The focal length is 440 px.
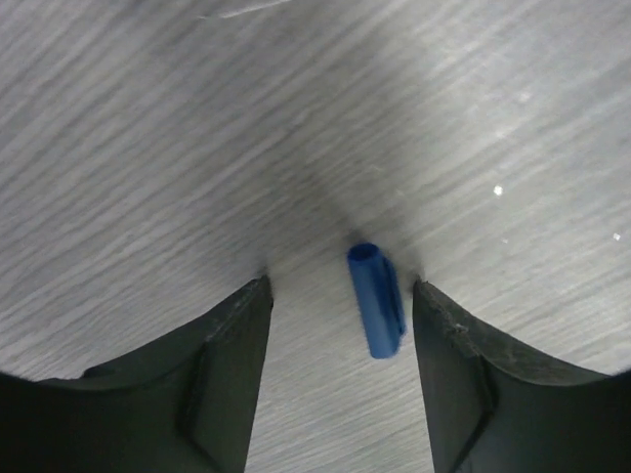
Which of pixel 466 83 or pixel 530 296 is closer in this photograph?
pixel 466 83

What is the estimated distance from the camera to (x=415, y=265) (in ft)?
0.477

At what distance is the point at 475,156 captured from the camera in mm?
125

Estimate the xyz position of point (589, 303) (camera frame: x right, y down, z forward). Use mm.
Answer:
(98, 24, 152)

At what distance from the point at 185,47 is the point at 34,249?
0.275 ft

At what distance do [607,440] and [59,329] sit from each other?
6.78 inches

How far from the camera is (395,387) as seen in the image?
0.579ft

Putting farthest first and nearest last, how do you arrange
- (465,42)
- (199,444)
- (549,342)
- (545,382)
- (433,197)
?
(549,342), (433,197), (465,42), (199,444), (545,382)

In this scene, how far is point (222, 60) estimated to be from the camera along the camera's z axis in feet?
0.376

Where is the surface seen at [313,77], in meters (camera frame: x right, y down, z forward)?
(0.000, -0.042, 0.116)

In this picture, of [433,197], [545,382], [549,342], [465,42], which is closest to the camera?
[545,382]

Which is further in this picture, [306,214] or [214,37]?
[306,214]

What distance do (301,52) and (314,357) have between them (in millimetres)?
109

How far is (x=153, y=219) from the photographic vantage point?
14.0 cm

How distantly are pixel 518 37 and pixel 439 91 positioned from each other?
0.076 feet

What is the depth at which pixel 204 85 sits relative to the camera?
11.8cm

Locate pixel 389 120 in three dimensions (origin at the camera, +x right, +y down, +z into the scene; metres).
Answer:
(0.021, -0.032, 0.121)

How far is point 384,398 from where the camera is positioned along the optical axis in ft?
0.592

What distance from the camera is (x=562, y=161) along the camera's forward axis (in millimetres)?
125

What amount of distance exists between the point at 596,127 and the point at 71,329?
0.184m

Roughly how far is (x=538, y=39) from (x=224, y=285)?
0.118 meters

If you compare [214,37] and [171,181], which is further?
[171,181]

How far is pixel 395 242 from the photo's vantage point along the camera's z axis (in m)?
0.141
